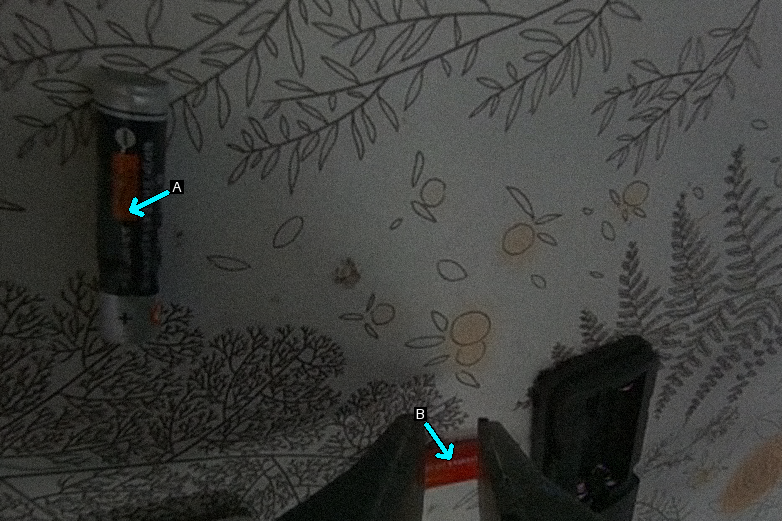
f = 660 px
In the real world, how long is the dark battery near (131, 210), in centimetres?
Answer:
Somewhere around 4.2 cm.
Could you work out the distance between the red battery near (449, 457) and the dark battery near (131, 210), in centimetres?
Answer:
~10.0 cm
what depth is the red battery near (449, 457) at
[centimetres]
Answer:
Around 17.2 cm.
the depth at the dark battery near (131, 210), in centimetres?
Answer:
Roughly 9.8 cm from the viewpoint.
